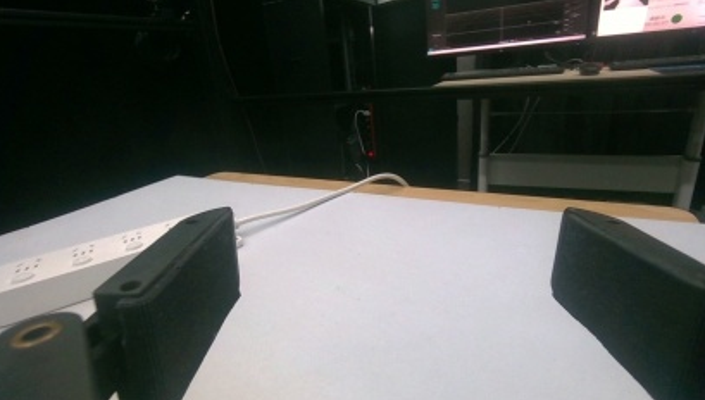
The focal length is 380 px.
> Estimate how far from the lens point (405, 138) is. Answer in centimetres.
212.8 cm
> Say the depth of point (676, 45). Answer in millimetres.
1405 mm
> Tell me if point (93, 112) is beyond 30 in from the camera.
Yes
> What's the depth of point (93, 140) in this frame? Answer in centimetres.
130.7 cm
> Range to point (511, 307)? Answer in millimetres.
270 mm
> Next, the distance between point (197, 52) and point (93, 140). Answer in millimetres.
533 mm
